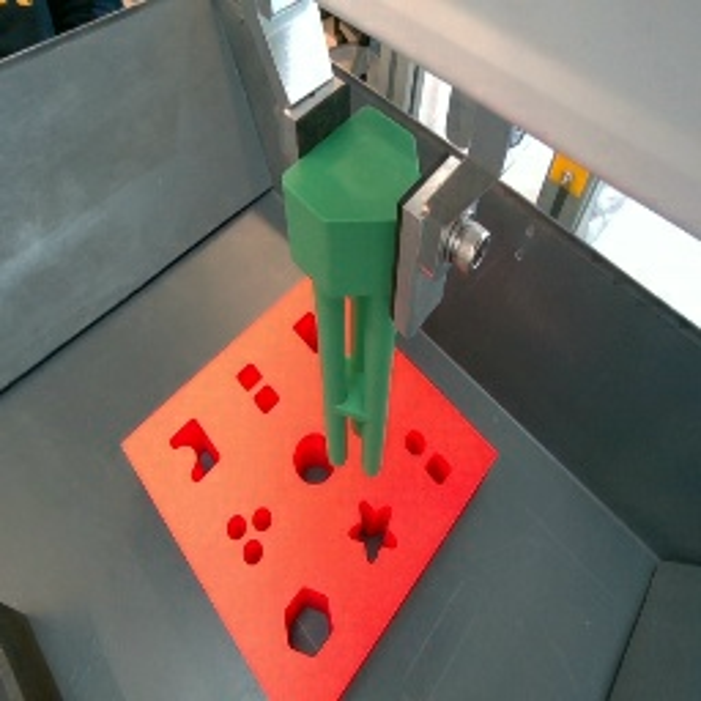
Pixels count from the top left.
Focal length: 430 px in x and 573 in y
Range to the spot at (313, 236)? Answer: 5.0 in
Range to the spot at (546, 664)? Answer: 13.5 in
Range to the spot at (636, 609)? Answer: 14.3 in
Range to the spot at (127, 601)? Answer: 13.7 in
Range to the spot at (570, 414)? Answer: 15.4 in
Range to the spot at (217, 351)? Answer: 18.1 in
